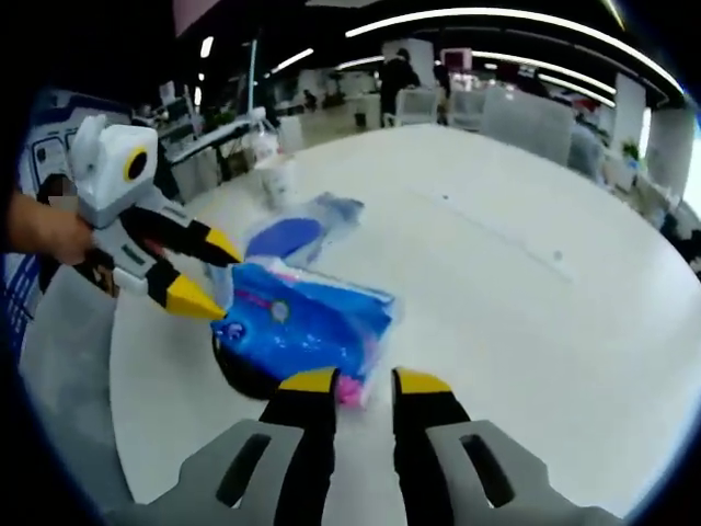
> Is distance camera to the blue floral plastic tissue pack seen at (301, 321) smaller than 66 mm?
No.
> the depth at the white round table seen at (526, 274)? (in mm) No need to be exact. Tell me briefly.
216 mm from the camera.
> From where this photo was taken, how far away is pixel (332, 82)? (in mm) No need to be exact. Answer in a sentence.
It's about 4002 mm away.
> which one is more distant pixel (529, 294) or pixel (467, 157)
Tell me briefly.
Pixel (467, 157).
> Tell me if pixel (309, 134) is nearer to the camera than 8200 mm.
Yes.
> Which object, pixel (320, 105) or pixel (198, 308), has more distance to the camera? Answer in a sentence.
Pixel (320, 105), it's more distant.
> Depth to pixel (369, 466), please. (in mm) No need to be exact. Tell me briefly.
About 113 mm from the camera.
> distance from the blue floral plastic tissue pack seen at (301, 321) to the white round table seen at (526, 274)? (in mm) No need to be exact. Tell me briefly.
Around 239 mm.
